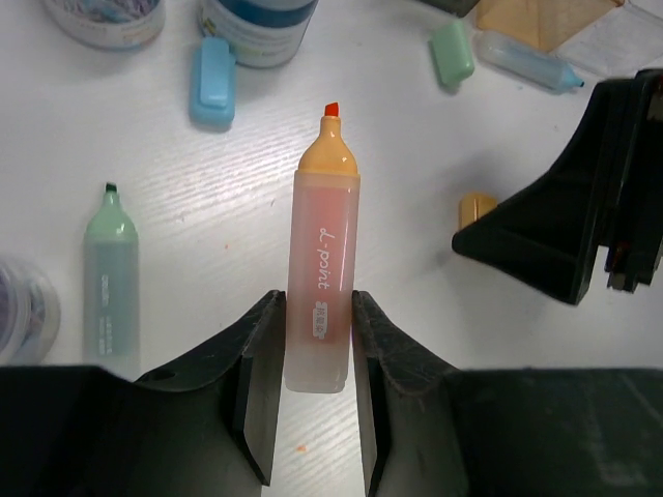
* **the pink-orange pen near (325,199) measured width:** 22 mm
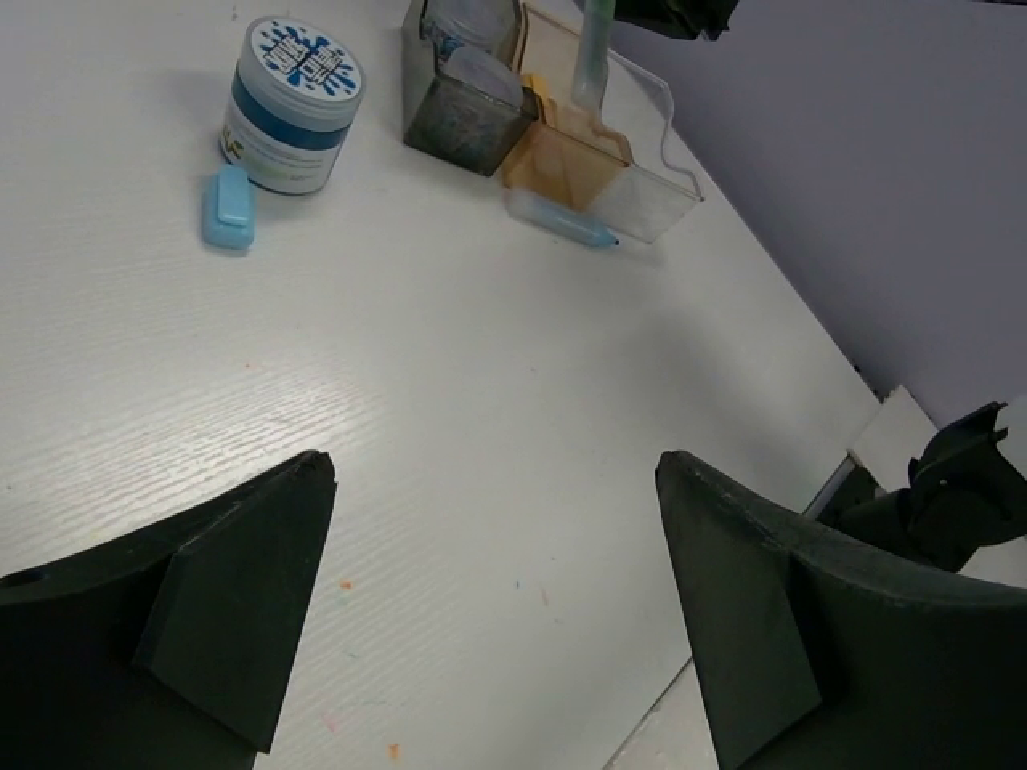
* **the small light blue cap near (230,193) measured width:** 24 mm
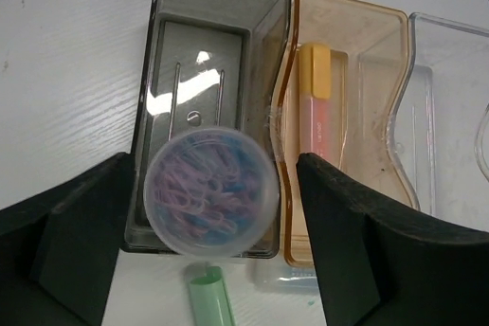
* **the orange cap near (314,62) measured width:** 22 mm
